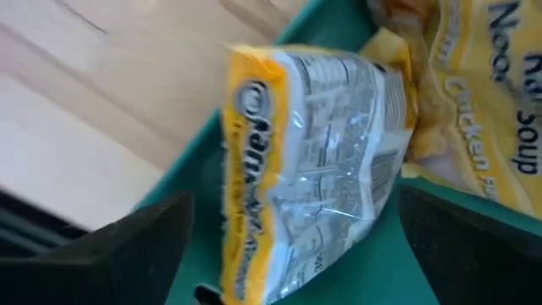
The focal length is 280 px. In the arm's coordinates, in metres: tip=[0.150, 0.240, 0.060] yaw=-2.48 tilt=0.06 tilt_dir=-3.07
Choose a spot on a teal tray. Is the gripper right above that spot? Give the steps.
Teal tray: pixel (212, 160)
Spot straight below the gripper: (283, 138)
Error right in the image: about -0.045 m
Error up in the image: about -0.014 m
Image right, in the arm's axes = (cos(yaw), sin(yaw)) = (cos(-2.48), sin(-2.48)) = (-0.789, -0.614)
Image up, in the arm's axes = (-sin(yaw), cos(yaw)) = (0.614, -0.789)
Move = error right * image right + error up * image up = -0.045 * (-0.789, -0.614) + (-0.014) * (0.614, -0.789) = (0.027, 0.039) m
Goal = tip + move = (0.150, 0.240) + (0.027, 0.039) = (0.177, 0.279) m
Length of the move = sqrt(0.027^2 + 0.039^2) = 0.047 m
Lined up (within 0.02 m)? 0.047 >= 0.02, so no
